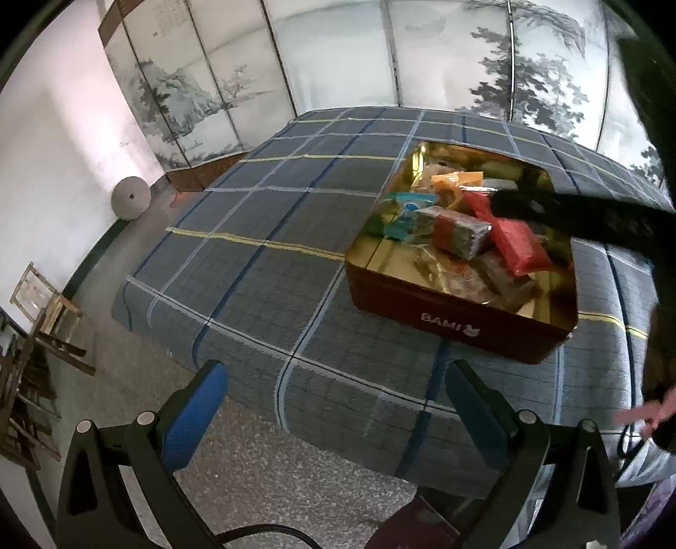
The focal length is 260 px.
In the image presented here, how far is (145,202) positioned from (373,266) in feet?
9.41

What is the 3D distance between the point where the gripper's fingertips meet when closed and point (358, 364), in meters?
0.06

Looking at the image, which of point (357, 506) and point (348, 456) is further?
point (357, 506)

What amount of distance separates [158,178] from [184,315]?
3051mm

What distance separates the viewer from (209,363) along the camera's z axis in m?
0.09

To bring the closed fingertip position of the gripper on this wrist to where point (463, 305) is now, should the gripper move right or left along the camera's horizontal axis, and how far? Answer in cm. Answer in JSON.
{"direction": "right", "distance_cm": 7.8}

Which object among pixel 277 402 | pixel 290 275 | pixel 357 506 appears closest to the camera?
pixel 277 402

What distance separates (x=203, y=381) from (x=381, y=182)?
31.7cm

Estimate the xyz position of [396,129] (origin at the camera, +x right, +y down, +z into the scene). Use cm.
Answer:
(11.9, -31.5, 44.4)

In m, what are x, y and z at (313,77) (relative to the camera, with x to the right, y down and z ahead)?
(-0.105, -0.943, 0.885)

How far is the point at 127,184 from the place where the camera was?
184.0cm

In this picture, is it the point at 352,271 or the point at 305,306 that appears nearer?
the point at 352,271

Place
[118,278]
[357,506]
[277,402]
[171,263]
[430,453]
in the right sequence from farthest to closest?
[118,278], [357,506], [171,263], [277,402], [430,453]

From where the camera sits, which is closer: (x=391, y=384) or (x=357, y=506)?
(x=391, y=384)

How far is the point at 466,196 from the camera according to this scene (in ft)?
0.71

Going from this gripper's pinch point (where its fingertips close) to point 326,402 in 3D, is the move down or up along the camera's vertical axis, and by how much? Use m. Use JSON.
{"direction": "down", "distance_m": 0.046}

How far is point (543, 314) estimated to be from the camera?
16.9 centimetres

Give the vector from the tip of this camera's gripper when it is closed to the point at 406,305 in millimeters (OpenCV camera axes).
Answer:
(48, -22, 45)

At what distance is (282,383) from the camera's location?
0.18 meters

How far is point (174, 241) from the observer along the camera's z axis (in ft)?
1.11

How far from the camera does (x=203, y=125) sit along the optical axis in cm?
126.0

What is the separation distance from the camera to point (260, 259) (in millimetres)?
271

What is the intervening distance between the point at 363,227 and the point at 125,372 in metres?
1.37

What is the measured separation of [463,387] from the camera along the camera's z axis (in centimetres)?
8.7

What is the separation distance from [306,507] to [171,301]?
0.69 metres

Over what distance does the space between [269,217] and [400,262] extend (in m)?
0.18

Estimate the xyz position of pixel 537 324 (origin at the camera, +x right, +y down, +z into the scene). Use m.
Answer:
(0.121, 0.023, 0.121)
